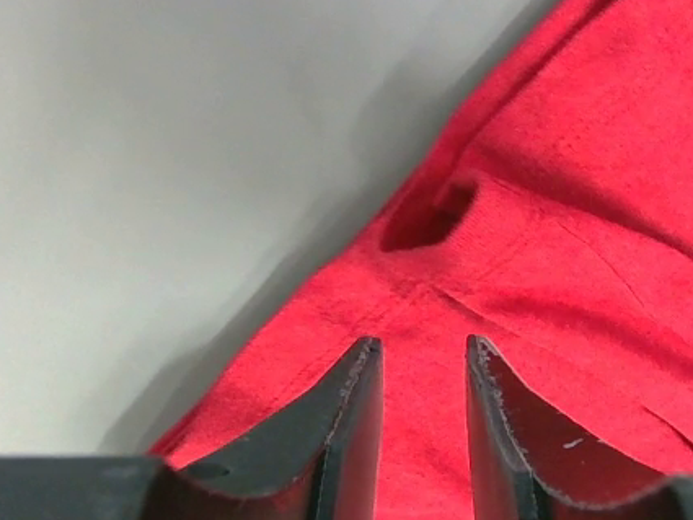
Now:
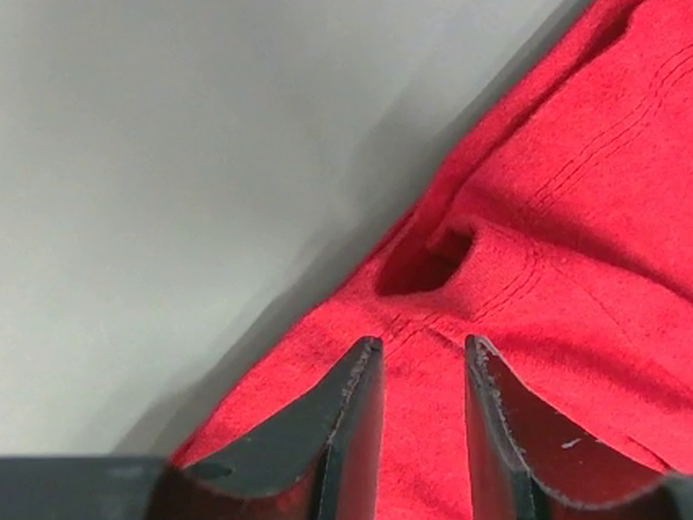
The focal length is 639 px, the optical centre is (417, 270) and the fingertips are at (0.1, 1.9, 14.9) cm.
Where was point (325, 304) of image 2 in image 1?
[331, 264]
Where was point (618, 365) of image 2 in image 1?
[632, 332]
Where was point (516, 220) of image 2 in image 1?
[523, 178]
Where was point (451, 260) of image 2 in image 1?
[457, 219]
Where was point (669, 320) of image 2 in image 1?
[684, 285]
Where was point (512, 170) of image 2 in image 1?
[519, 128]
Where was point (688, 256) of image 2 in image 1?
out of view
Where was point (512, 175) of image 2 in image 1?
[519, 133]
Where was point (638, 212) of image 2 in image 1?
[650, 173]
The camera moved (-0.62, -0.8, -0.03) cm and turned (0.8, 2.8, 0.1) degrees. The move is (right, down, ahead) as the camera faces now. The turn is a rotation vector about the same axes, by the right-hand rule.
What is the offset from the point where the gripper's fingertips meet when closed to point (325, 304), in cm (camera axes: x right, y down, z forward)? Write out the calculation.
In image 1: (331, 264)
Lens distortion: small
Without the rotation = (331, 264) rotated by (-0.8, -2.8, -0.1) degrees = (299, 273)
Shift in y = 273 - 304 = -31 px
Pixels from centre = 273 - 270 = 3 px
Depth = (focal length * move down - pixels from centre * move ahead) / shift = (639 * (-0.8) - 3 * (-0.03)) / (-31) = (-511.2 - (-0.09)) / (-31) = -511.11 / (-31) = 16.5 cm
Right of the camera = (x - centre x) * depth / focal length = (325 - 417) * 16.5 / 639 = -2.4 cm
Down from the camera = (y - centre y) * depth / focal length = (304 - 270) * 16.5 / 639 = 0.9 cm
From the fingertips = (right, down, depth) - fingertips = (-2.4, 0.9, 16.5) - (0.1, 1.9, 14.9) = (-2.5, -1.0, 1.6) cm
Between the fingers? no
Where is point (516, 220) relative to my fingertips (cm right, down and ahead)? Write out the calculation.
In image 1: (523, 178)
Lens distortion: small
Without the rotation = (523, 178) rotated by (-0.8, -2.8, -0.1) degrees = (491, 188)
Shift in y = 188 - 220 = -32 px
Pixels from centre = 188 - 270 = -82 px
Depth = (focal length * move down - pixels from centre * move ahead) / shift = (639 * (-0.8) - (-82) * (-0.03)) / (-32) = (-511.2 - 2.46) / (-32) = -513.66 / (-32) = 16.1 cm
Right of the camera = (x - centre x) * depth / focal length = (516 - 417) * 16.1 / 639 = 2.5 cm
Down from the camera = (y - centre y) * depth / focal length = (220 - 270) * 16.1 / 639 = -1.3 cm
From the fingertips = (right, down, depth) - fingertips = (2.5, -1.3, 16.1) - (0.1, 1.9, 14.9) = (2.4, -3.2, 1.2) cm
Between the fingers? no
